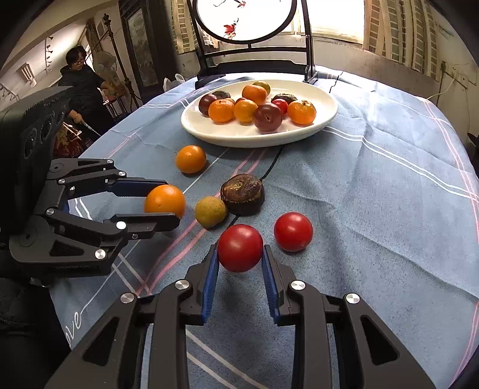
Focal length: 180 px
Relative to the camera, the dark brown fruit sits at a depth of 160 mm.
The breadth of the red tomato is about 29 mm.
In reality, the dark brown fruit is 39 mm wide.
